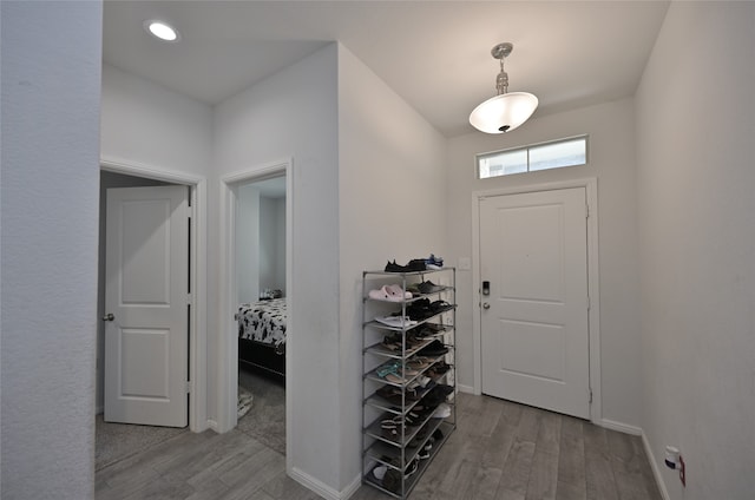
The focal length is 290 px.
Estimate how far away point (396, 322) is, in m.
1.831
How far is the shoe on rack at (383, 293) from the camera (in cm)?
184.3
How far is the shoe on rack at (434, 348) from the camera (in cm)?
217.2
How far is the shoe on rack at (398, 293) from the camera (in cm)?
191.3
